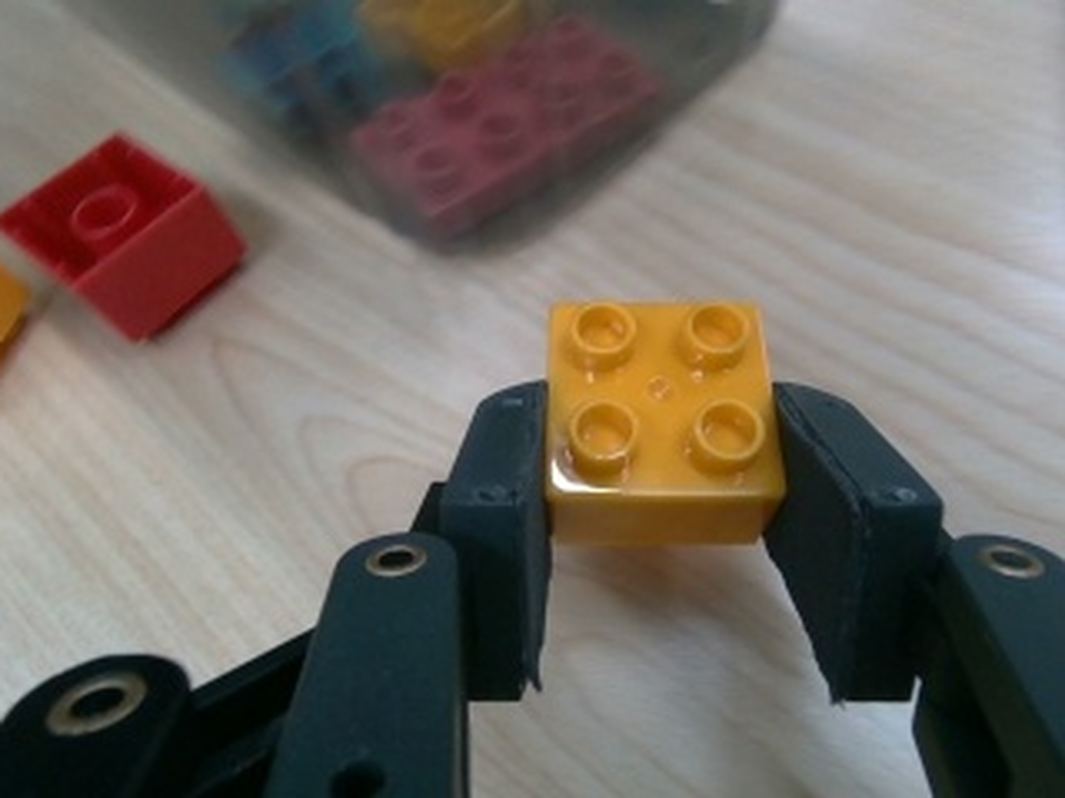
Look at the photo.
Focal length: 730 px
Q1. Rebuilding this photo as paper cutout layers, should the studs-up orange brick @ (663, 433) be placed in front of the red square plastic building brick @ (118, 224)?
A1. yes

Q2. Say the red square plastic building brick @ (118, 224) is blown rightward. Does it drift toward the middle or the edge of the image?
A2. the middle

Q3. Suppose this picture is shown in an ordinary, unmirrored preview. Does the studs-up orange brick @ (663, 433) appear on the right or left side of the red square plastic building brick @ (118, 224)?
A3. right

